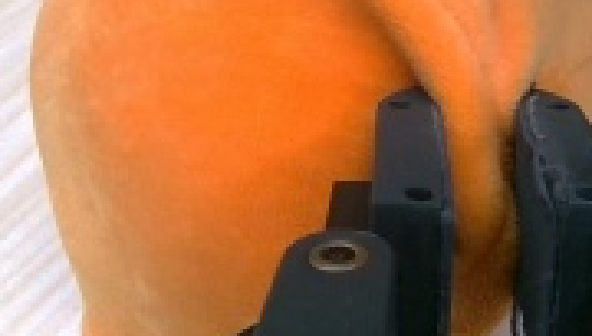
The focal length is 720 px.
What's the length of the vector from the point at [442, 284] to the point at [422, 228]? [centimeters] Answer in JSON.
=> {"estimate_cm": 0.7}
Could you estimate how far the orange plush at pixel [291, 28] is from the camera? [centimeters] Answer in JSON.
=> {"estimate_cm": 9.9}
How much further away from here is the point at [406, 87] than the point at [422, 228]? [centimeters] Answer in JSON.
=> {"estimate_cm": 2.3}
